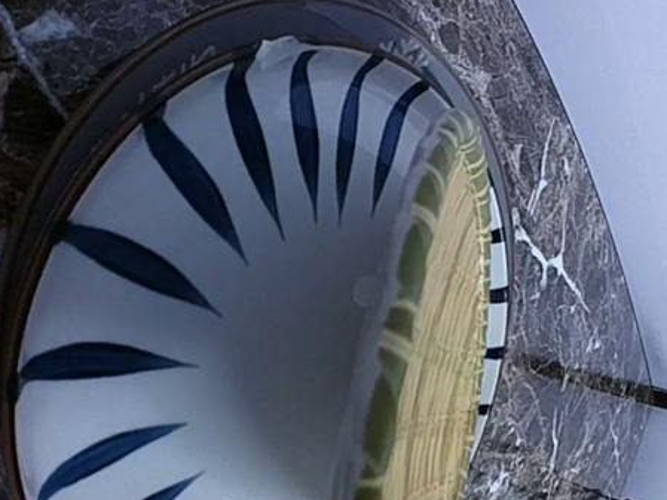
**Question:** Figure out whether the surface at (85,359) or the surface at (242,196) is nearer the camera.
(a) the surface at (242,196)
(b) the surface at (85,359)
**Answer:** b

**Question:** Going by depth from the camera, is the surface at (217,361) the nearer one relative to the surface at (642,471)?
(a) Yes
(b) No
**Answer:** a

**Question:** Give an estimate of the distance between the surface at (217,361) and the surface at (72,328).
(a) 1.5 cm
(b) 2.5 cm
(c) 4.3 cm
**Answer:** c

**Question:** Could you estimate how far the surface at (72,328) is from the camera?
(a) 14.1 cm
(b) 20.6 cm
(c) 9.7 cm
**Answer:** c

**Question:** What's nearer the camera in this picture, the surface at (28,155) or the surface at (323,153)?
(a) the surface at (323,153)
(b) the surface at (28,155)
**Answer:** b

